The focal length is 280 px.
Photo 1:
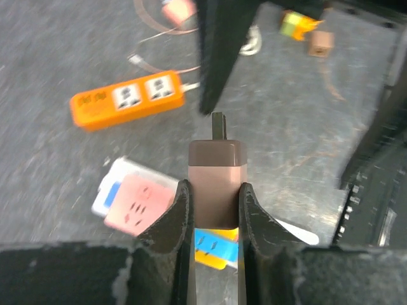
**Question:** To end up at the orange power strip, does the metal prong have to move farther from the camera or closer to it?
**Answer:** Farther

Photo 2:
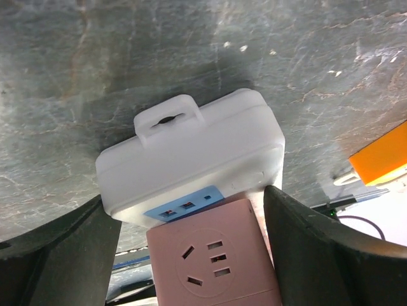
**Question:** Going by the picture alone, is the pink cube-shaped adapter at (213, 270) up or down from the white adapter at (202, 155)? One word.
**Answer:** Down

